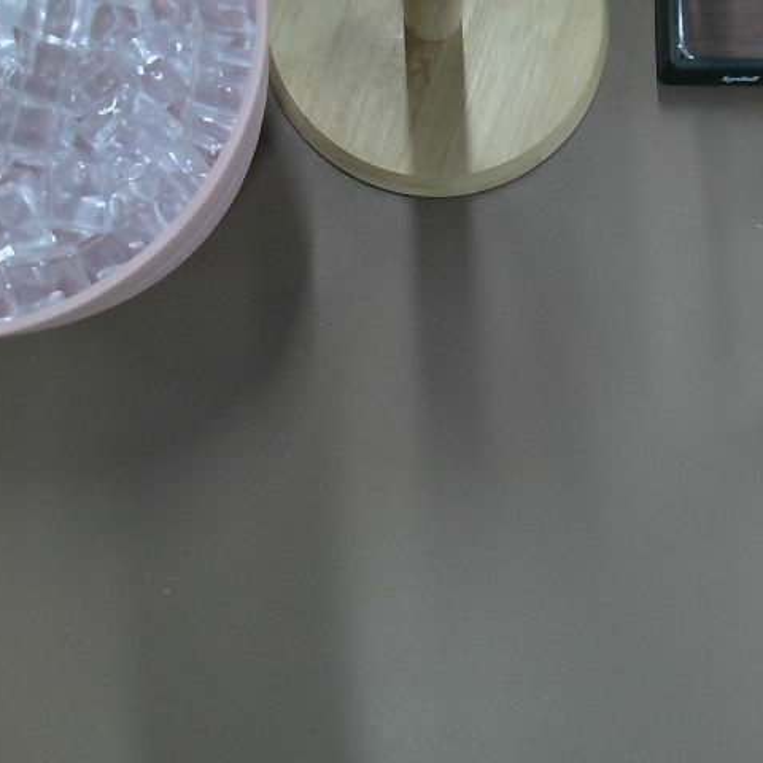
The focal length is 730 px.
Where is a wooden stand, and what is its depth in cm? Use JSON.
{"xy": [426, 96], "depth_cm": 31.4}
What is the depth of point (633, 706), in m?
0.314
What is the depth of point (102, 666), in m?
0.305
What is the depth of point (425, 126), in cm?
31.3
